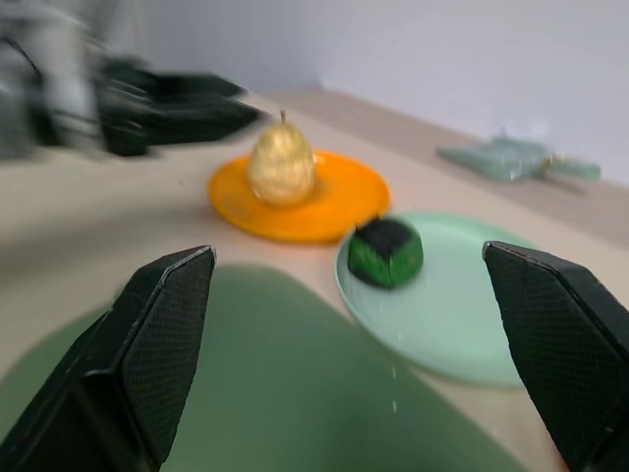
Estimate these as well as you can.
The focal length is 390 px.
Looking at this photo, what's the depth of the dark green toy at x=385, y=255? -> ~11.5 in.
Estimate the dark green toy at x=385, y=255's real width, not how big it looks in the image. -> ~2.5 in.
